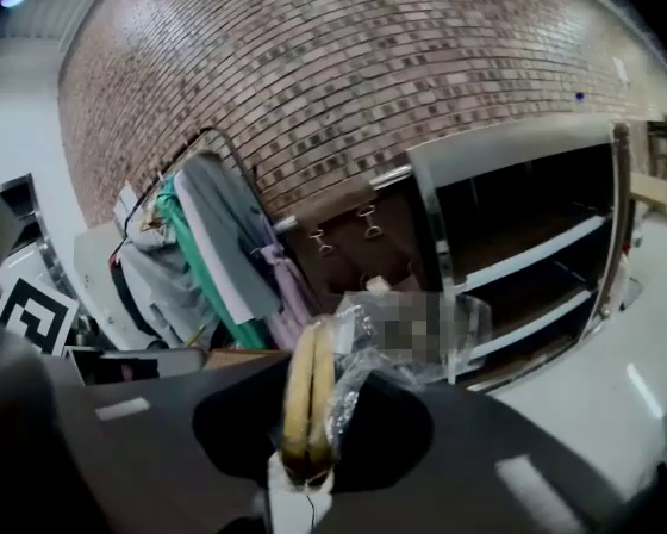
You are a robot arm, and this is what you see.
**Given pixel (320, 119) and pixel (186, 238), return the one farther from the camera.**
Pixel (320, 119) is further away.

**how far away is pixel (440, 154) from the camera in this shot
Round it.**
That's 0.25 metres.

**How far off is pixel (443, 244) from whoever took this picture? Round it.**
Estimated at 0.32 metres.

